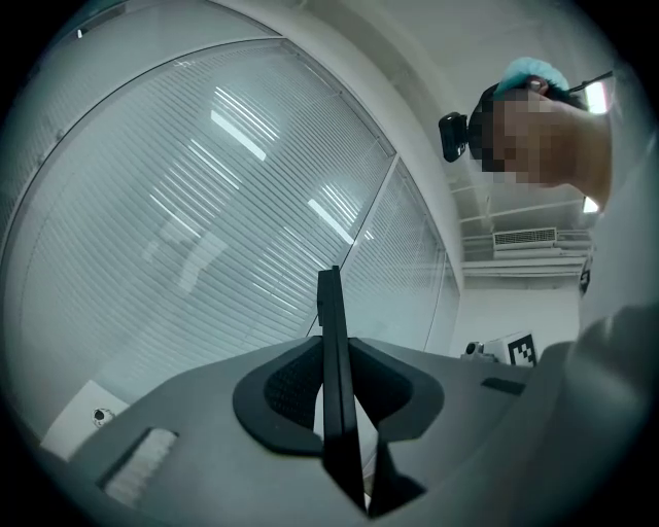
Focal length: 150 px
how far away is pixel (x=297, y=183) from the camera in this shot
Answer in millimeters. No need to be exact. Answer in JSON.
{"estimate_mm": 488}
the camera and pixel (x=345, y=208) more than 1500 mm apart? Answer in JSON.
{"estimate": false}
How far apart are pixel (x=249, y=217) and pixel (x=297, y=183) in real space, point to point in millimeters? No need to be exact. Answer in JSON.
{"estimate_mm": 202}
